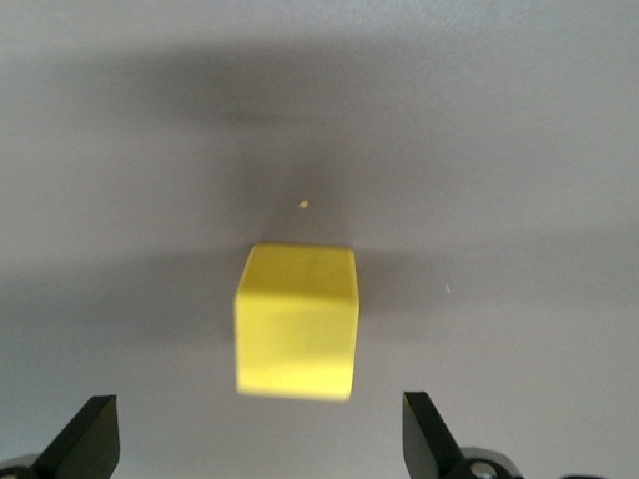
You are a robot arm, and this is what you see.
**please estimate depth for the yellow block seen at (x=297, y=322)**
18.2 centimetres

**Of the two, the spot at pixel (x=548, y=190) and the spot at pixel (x=447, y=453), which is closest to the camera?**
the spot at pixel (x=447, y=453)

**Tell me which of the spot at pixel (x=105, y=459) and the spot at pixel (x=409, y=40) is more distant from the lens.**
the spot at pixel (x=409, y=40)

**Find out if the spot at pixel (x=587, y=455) is farther than 39 centimetres from the camera
Write 1 for yes and 0 for no.**
0

**How far is the spot at pixel (x=159, y=333) from me, looking through this camera?**
25.2 centimetres

